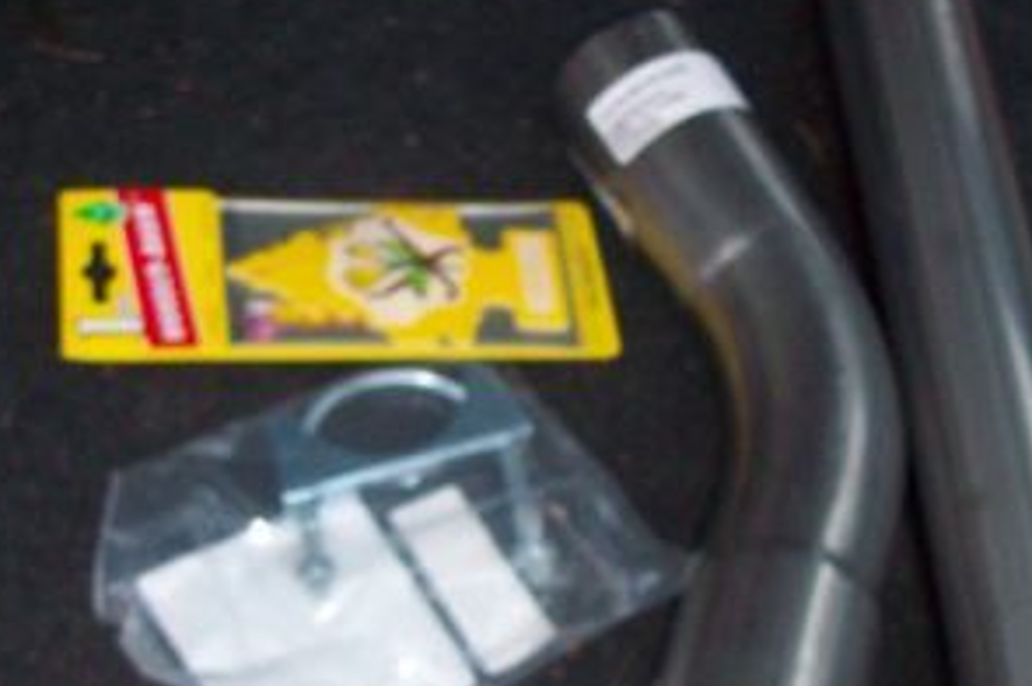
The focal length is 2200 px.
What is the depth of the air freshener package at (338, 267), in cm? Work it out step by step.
Endpoints: (55, 274), (608, 274)
True size ≈ 19.4 cm
Size in the image = 608 - 55 = 553 px
Distance = focal length * true size / size in the image = 2200 * 19.4 / 553 = 77.2 cm
